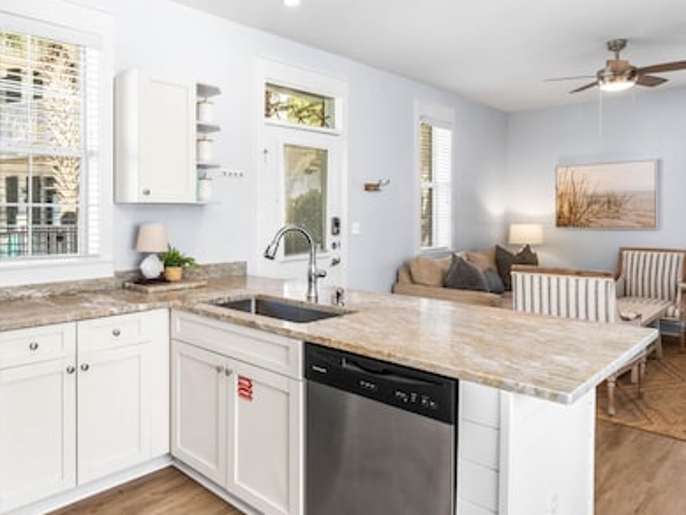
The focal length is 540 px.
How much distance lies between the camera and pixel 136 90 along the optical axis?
9.58ft

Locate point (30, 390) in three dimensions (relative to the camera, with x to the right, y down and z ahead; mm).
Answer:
(-1334, 571, 2176)

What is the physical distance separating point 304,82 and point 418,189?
1.94m

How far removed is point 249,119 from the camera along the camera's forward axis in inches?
154

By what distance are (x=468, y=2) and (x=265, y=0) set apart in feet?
4.41

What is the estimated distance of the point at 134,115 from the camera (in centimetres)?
293

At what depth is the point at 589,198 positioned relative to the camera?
22.9ft

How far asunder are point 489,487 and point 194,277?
7.91ft

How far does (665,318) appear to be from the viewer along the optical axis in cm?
585

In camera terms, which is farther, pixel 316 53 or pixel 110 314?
pixel 316 53

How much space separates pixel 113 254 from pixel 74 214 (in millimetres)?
326

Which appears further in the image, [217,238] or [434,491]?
[217,238]

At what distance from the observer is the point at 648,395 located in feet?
14.6

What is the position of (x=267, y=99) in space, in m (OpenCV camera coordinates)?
(-0.60, -1.24, 4.14)

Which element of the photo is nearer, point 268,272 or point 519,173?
point 268,272

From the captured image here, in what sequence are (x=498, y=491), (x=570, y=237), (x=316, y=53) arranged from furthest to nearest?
(x=570, y=237), (x=316, y=53), (x=498, y=491)

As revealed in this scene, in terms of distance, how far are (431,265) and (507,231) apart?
252 cm

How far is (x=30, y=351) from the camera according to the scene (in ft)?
7.10

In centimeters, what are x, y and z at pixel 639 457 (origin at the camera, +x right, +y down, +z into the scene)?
(162, 110, 336)

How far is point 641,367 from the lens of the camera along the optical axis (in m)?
4.34

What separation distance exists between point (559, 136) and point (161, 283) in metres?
5.75

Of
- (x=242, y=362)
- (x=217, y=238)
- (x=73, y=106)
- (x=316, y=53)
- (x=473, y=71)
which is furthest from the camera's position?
(x=473, y=71)

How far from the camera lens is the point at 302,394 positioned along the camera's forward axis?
210 centimetres
